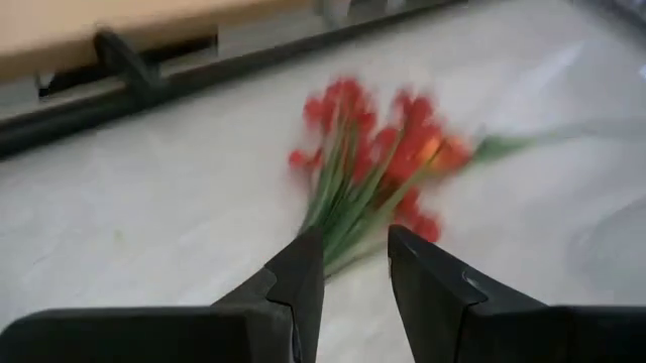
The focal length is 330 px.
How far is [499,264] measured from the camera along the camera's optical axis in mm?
270

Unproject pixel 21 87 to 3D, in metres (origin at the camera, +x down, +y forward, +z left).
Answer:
(-0.079, 0.260, 0.244)

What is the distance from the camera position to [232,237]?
0.783 feet

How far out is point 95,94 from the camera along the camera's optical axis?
0.27m

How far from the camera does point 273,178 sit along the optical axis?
0.27m

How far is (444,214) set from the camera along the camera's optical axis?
288mm

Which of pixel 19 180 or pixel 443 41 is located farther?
pixel 443 41

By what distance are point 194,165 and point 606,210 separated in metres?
0.40

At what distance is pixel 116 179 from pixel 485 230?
0.30 meters

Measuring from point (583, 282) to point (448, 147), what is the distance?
16.1cm

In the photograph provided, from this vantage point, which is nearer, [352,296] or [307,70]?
[352,296]

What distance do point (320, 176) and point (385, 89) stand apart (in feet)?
0.49

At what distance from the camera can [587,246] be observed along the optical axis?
29.7 centimetres

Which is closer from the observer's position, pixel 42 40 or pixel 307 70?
pixel 42 40

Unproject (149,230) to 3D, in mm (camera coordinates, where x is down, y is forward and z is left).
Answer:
(32, 229, 124)

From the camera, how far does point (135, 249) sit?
0.22m

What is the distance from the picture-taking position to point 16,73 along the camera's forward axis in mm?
254

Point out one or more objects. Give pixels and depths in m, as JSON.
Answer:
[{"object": "red spray", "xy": [373, 152], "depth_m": 0.277}]
